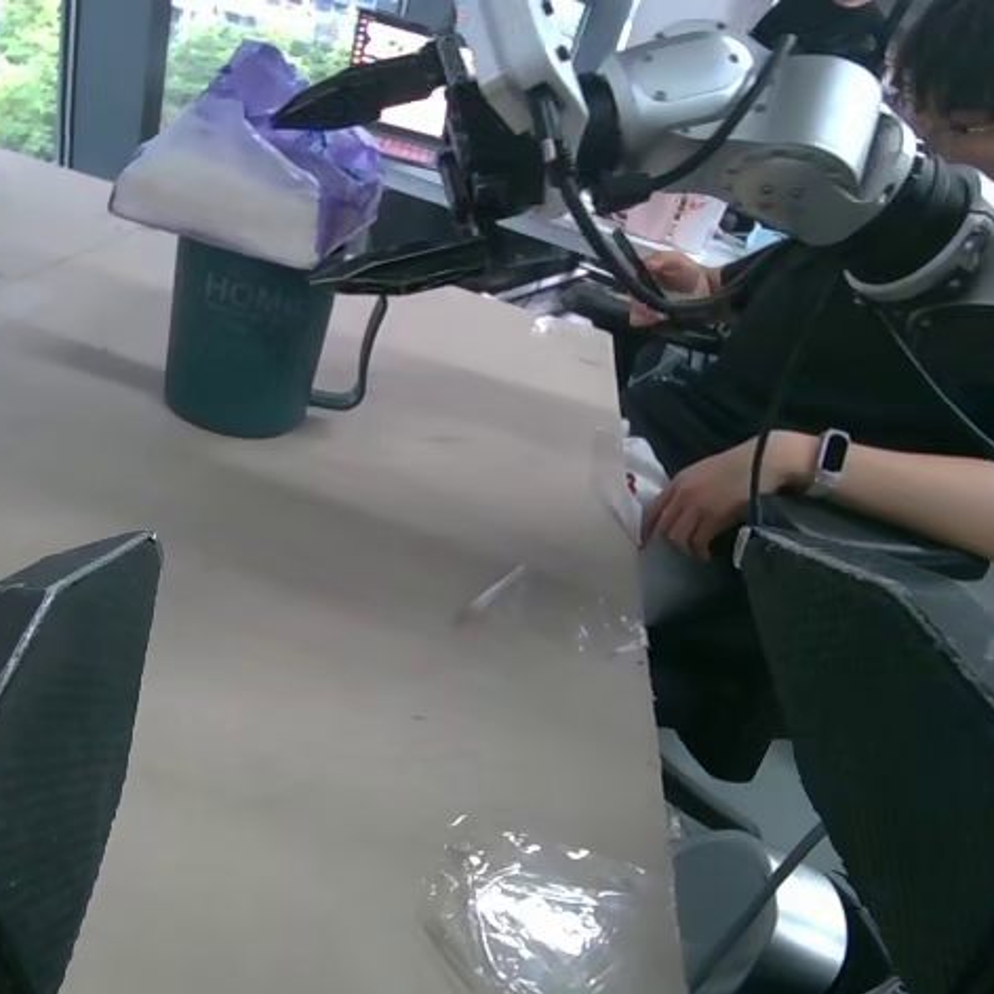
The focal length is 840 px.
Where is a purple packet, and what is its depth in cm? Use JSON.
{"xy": [253, 173], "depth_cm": 33.7}
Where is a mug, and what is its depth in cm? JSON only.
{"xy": [247, 338], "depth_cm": 37.8}
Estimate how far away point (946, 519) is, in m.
0.792
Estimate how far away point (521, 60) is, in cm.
28.5
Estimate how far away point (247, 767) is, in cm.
24.0
